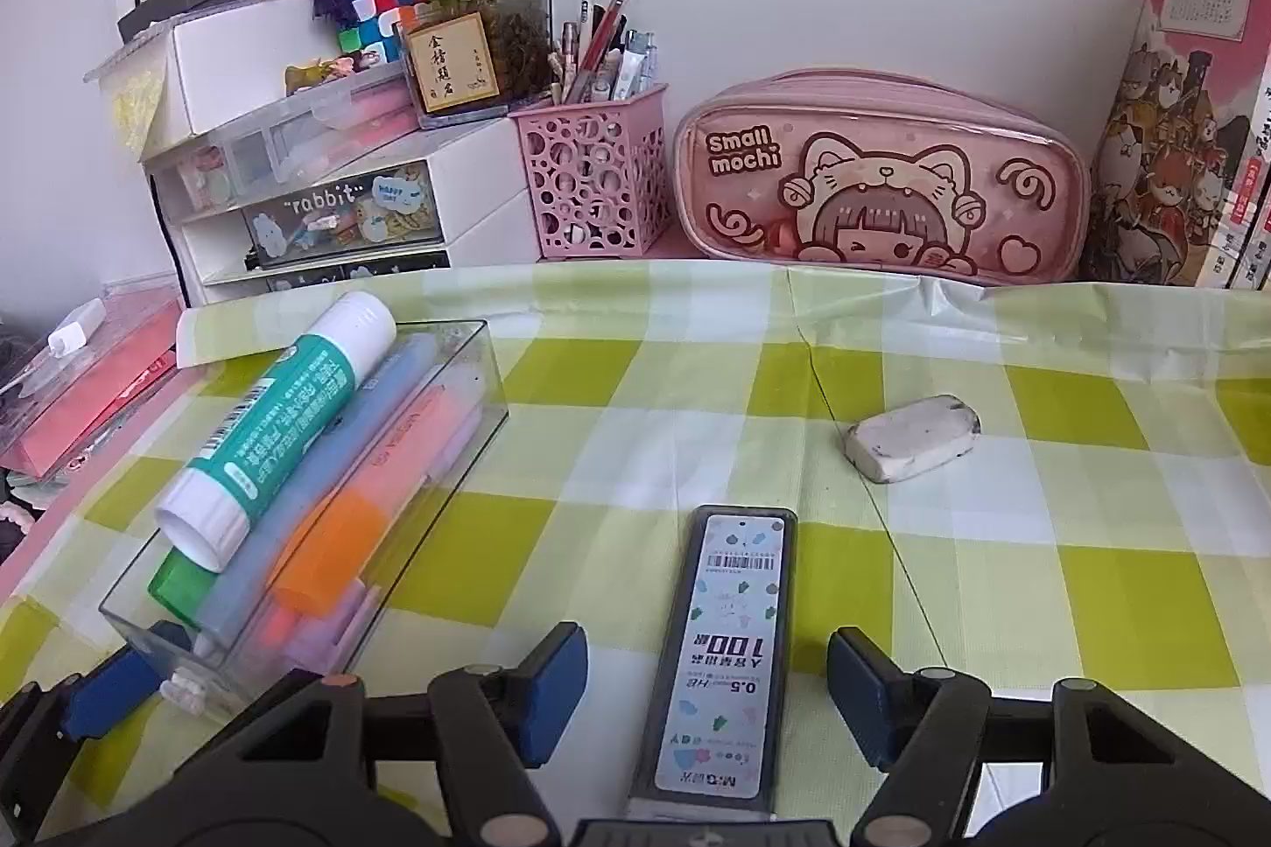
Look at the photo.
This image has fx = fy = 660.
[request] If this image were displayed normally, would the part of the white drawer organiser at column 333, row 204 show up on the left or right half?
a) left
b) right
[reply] a) left
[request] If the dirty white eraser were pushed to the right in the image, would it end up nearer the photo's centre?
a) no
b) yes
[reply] a) no
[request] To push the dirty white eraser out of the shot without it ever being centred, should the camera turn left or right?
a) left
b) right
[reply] a) left
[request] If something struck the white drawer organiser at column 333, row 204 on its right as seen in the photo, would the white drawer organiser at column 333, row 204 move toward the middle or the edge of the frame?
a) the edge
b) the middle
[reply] a) the edge
